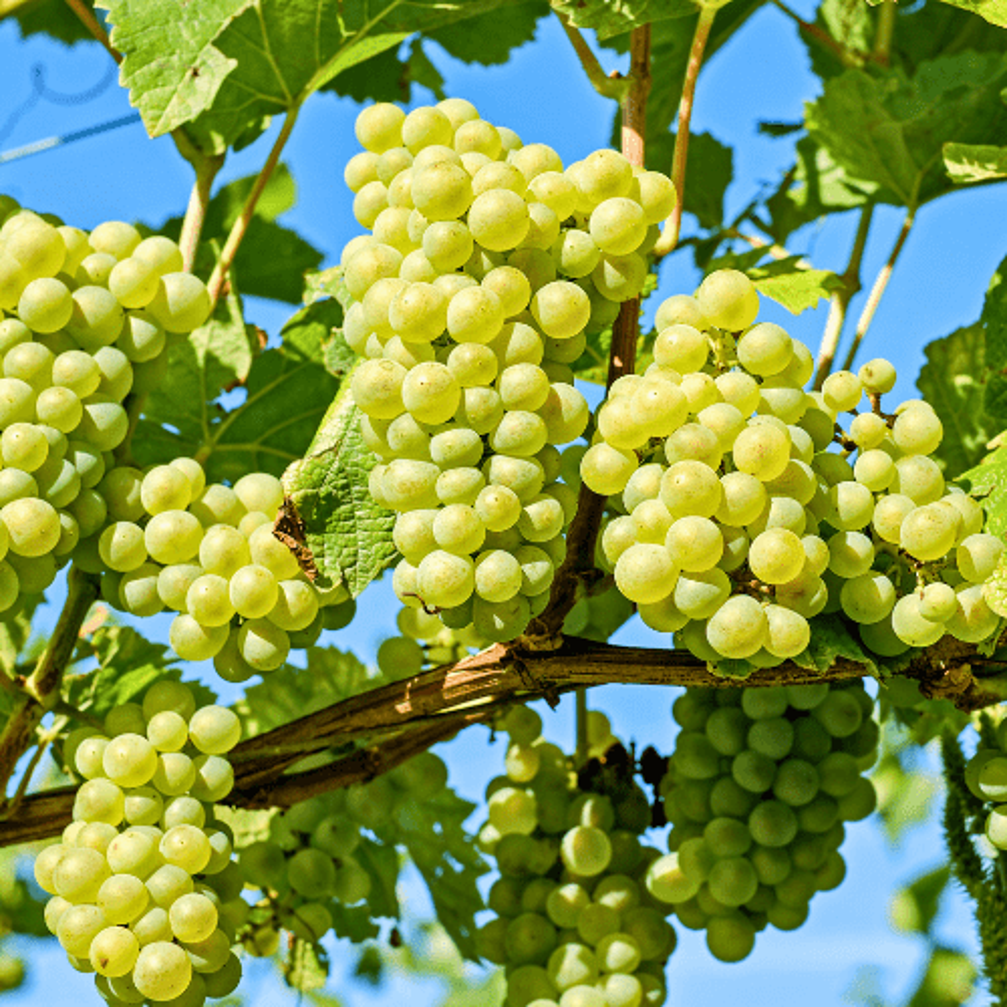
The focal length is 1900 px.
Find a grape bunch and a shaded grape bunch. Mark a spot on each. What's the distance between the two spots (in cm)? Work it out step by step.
Grape bunch: at (480, 341), depth ≈ 50.2 cm
Shaded grape bunch: at (762, 806), depth ≈ 58.8 cm
Offset across the image ≈ 16.2 cm
Depth offset = 58.8 − 50.2 = 8.6 cm
Straight-line distance = √(offset across the image² + depth offset²) = √(16.2² + 8.6²) = 18.3 cm
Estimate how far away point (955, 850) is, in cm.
58.1
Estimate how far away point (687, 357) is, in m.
0.507
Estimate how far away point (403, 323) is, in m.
0.501
